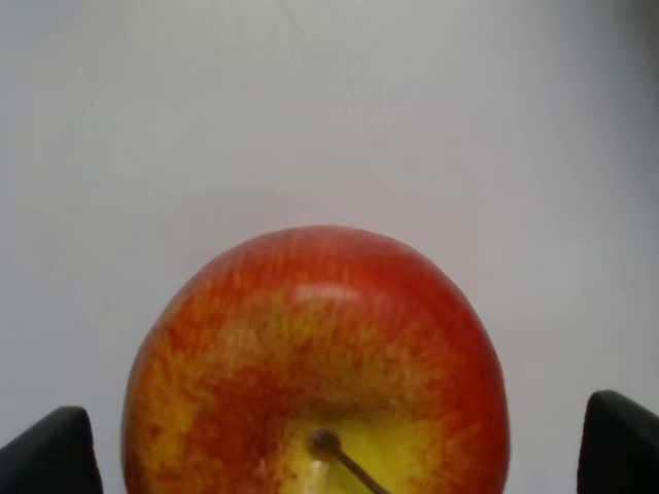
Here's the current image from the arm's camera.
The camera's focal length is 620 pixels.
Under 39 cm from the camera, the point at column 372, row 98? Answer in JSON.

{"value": true}

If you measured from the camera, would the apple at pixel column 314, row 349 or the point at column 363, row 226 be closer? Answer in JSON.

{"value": "apple at pixel column 314, row 349"}

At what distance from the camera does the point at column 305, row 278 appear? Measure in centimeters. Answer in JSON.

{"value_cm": 11.0}

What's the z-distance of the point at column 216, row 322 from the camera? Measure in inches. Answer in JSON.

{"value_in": 4.3}

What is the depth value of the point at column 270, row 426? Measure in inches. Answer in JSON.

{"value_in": 4.3}

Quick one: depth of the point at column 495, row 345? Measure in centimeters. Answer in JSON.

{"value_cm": 17.8}

